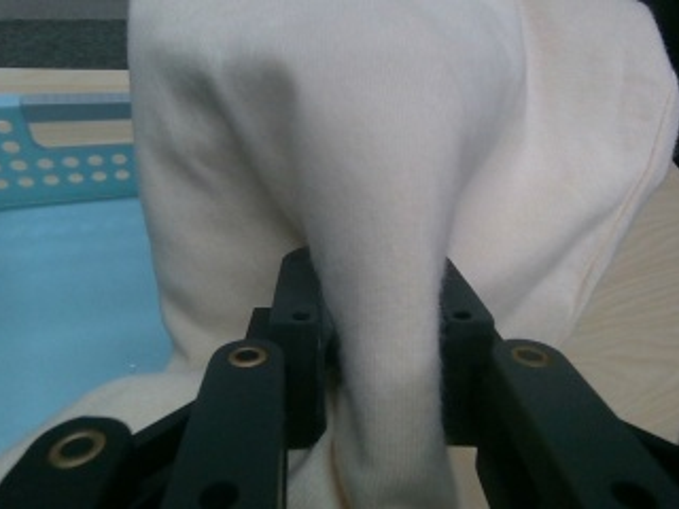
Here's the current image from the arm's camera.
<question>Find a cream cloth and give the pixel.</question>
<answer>(376, 181)</answer>
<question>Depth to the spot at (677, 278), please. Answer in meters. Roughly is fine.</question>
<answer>0.46 m.</answer>
